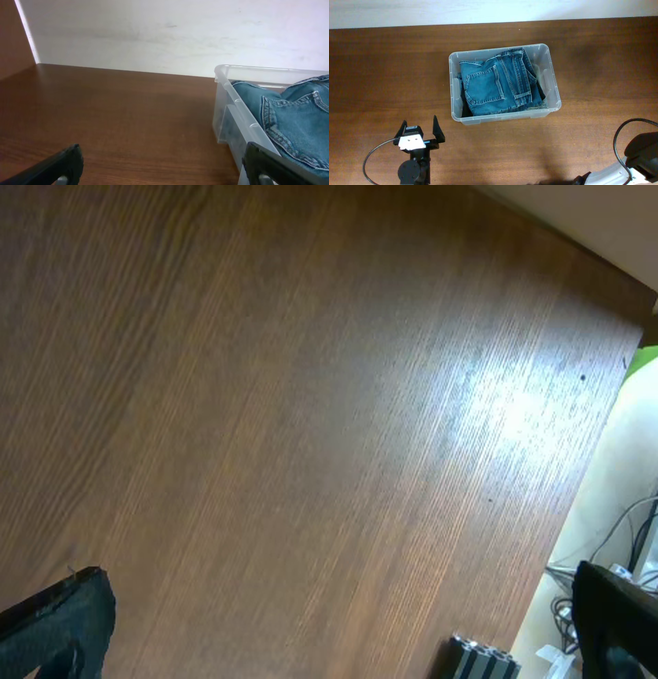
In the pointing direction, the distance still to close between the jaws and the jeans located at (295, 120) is 5.6 inches.
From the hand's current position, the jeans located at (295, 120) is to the right.
